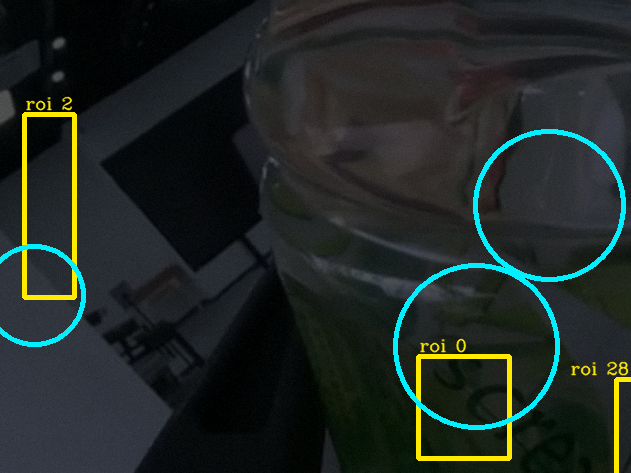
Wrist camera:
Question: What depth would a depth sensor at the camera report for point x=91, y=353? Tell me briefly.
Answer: From the lens, point x=91, y=353 is about 3.54 metres away.

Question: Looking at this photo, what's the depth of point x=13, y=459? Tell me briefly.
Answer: In this image, the depth of point x=13, y=459 is roughly 3.37 metres.

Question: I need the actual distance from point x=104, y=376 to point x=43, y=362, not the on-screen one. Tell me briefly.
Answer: The straight-line distance between point x=104, y=376 and point x=43, y=362 is 0.27 metres.

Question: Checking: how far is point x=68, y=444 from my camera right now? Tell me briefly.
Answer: From where the picture was taken, point x=68, y=444 is about 3.44 metres away.

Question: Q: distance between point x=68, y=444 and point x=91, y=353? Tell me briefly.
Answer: The real-world distance between point x=68, y=444 and point x=91, y=353 is approximately 0.42 metres.

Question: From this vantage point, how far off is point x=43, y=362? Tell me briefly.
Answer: In this image, the depth of point x=43, y=362 is roughly 3.49 metres.

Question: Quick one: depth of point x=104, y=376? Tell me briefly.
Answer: In this image, the depth of point x=104, y=376 is roughly 3.54 metres.

